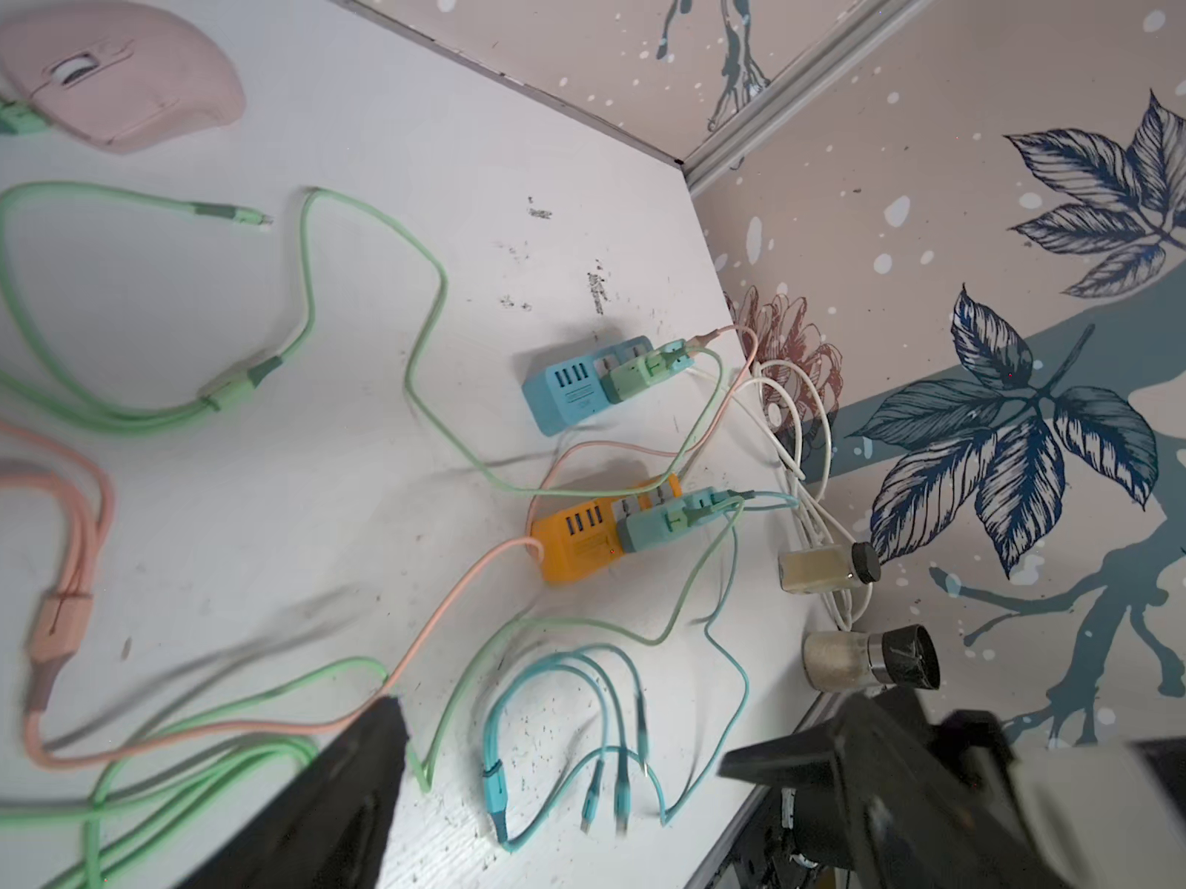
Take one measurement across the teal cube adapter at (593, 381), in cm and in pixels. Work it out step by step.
Physical span ~ 4.7 cm
Edge pixels: (580, 356), (606, 406)
Apparent span = sqrt((606 - 580)**2 + (406 - 356)**2) = 56 px
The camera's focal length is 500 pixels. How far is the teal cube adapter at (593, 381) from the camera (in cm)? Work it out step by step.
Distance = focal length * physical span / apparent span = 500 * 4.7 / 56 = 42.0 cm
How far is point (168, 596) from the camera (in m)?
0.232
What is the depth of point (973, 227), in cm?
59.6
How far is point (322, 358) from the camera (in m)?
0.313
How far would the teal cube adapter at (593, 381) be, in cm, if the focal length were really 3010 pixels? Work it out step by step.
Distance = focal length * physical span / apparent span = 3010 * 4.7 / 56 = 252.6 cm
